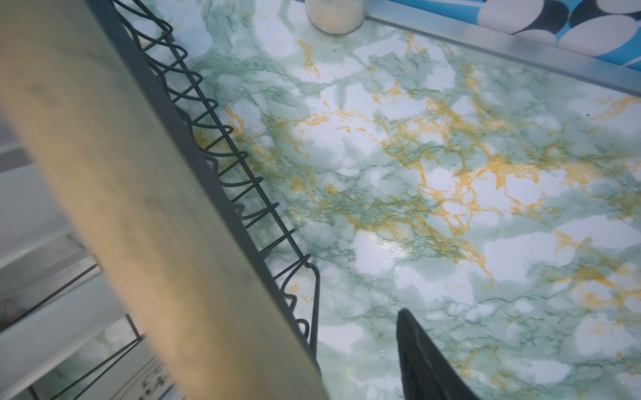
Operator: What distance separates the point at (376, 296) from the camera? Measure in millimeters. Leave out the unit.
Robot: 228
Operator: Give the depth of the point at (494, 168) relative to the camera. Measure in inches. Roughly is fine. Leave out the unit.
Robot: 9
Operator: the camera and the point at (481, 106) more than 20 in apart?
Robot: no
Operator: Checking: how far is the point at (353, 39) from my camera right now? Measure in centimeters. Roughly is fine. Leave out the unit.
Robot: 23
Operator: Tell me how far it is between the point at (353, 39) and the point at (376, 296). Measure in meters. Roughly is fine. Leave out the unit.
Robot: 0.25
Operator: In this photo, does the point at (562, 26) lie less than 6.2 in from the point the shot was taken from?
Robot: no
